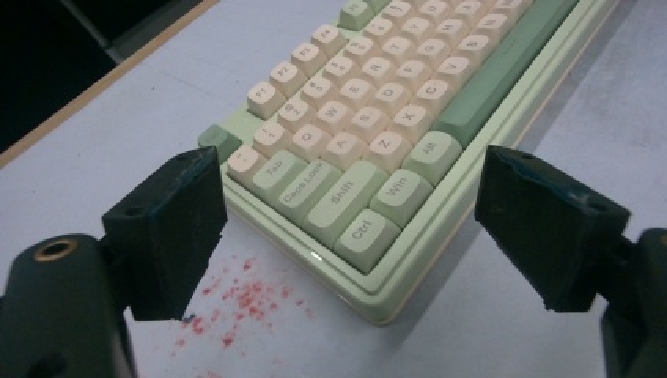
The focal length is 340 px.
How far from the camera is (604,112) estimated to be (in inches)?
6.35

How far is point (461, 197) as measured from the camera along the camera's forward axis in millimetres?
139

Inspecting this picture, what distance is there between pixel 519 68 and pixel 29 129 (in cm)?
186.3

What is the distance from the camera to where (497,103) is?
0.519ft

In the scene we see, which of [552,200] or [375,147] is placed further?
[375,147]

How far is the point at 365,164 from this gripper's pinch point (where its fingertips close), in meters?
0.044

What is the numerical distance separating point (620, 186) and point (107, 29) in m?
1.714

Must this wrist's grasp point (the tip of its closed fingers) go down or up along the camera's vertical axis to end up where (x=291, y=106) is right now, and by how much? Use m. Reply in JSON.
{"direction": "up", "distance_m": 0.040}

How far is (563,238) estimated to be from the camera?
0.238 feet

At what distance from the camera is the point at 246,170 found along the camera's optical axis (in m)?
0.167

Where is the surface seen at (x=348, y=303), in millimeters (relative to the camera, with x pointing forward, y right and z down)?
(142, 6, 47)

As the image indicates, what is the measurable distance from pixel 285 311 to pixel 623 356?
122 mm

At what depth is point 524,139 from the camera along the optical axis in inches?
6.58

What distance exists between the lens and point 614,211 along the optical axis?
0.221 ft

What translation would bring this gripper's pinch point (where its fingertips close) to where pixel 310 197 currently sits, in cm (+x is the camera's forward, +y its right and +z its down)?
(4.2, -1.5, 0.8)

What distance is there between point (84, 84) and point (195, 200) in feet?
5.692

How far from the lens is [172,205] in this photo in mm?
76

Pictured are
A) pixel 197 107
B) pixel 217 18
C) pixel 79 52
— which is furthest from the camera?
pixel 79 52

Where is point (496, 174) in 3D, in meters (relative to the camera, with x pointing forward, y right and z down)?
(0.094, 0.045, -0.004)

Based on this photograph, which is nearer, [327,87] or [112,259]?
[112,259]

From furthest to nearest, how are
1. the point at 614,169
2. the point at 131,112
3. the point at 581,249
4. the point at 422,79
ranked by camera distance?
the point at 131,112 → the point at 422,79 → the point at 614,169 → the point at 581,249

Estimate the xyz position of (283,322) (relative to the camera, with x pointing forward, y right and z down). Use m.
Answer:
(0.152, -0.022, 0.059)

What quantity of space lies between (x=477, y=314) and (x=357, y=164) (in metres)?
0.077

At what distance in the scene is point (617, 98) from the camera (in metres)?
0.164

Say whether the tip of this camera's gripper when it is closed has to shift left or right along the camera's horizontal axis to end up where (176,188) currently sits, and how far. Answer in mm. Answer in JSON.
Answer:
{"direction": "left", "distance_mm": 41}

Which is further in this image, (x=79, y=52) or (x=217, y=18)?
(x=79, y=52)

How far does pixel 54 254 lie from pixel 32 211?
0.889ft
